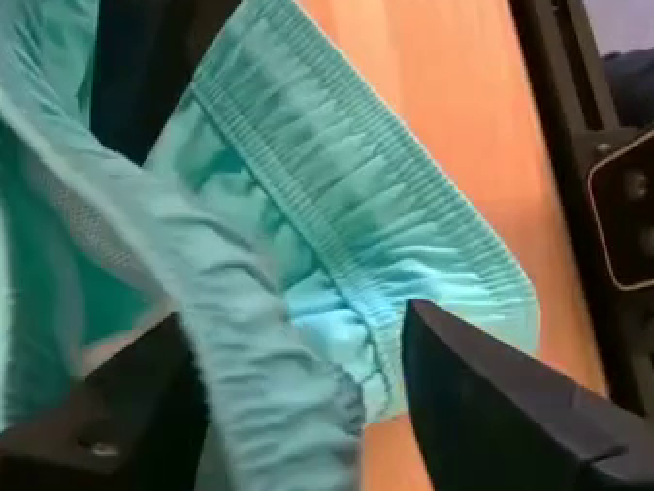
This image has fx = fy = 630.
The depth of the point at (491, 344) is 9.0 cm.
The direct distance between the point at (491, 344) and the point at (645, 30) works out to 126.4 cm.
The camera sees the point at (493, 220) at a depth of 23.7 cm.
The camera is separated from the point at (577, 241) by 23.9 cm.
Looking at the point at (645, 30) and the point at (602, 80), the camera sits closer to the point at (602, 80).
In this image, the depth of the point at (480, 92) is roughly 25.2 cm.
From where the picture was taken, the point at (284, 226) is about 19.2 cm away.
